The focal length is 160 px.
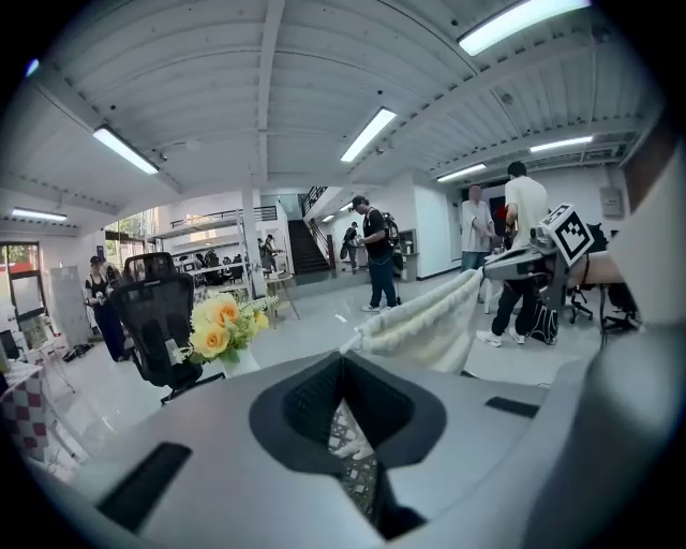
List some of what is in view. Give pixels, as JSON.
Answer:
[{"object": "white string", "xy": [359, 448]}, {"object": "bag", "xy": [429, 321]}]

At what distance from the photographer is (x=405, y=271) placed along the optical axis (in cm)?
388.8

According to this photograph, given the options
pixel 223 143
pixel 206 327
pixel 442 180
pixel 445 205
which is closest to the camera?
pixel 206 327

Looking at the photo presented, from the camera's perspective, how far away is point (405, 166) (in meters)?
3.377

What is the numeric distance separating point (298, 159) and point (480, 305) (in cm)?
410.9

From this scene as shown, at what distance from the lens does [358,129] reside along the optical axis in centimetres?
201.4

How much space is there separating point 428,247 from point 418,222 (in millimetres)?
708

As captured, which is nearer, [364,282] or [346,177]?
[346,177]

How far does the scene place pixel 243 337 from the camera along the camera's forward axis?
0.261m

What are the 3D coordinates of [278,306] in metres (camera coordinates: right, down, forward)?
(-0.987, 0.514, 2.421)

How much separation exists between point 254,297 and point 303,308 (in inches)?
43.88

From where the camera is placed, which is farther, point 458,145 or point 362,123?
point 458,145

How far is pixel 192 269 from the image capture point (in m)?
2.407

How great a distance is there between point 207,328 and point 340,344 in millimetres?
1745

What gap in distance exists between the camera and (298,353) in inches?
64.99

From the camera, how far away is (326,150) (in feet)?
8.402

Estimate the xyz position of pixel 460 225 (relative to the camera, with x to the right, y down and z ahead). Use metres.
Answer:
(3.843, -1.544, 4.402)

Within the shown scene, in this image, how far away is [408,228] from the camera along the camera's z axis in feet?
12.882
